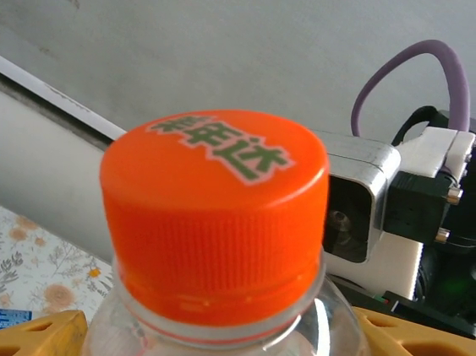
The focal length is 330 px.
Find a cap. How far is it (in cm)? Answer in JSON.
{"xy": [216, 193], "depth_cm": 4.6}
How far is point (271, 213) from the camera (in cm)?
4.5
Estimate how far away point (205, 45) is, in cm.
57.2
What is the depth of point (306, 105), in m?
0.60
